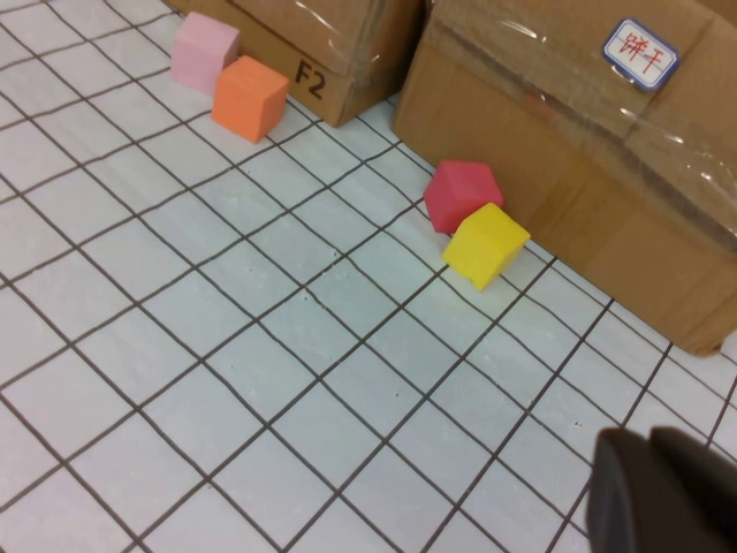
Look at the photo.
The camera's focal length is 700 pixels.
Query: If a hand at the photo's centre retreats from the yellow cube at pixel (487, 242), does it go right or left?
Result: left
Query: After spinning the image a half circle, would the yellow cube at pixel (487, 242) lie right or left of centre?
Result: left
